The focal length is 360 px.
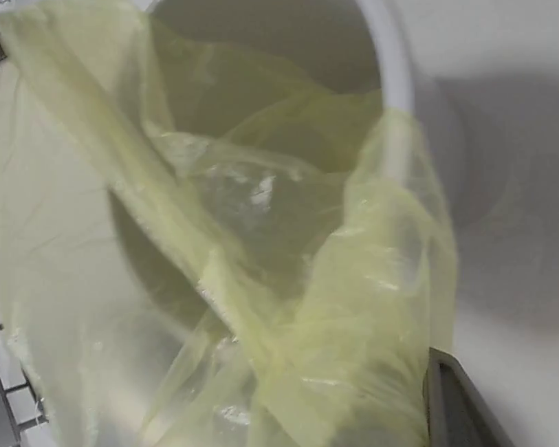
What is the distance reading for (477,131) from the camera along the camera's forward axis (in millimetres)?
299

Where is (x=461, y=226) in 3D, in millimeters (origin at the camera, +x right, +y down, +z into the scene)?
(177, 6, 322)

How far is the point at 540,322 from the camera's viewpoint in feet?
0.922

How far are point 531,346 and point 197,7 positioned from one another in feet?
1.340

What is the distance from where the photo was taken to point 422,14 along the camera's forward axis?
0.319 m

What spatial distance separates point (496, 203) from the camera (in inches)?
11.67

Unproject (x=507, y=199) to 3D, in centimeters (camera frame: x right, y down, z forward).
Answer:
(21.1, -1.8, 28.9)

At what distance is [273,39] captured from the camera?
231 millimetres

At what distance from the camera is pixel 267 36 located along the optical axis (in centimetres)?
22.8

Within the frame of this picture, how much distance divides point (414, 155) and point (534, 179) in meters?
0.260

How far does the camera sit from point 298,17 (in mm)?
213

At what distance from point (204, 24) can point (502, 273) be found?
33.2cm

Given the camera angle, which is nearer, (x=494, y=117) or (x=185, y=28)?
(x=185, y=28)

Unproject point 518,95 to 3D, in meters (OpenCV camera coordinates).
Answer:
(0.218, -0.119, 0.268)

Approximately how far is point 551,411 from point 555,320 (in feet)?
0.358

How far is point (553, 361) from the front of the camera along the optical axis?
27.5 cm

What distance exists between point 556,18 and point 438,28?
12.4 centimetres

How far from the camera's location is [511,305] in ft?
0.977

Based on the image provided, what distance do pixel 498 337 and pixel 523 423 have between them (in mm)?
111
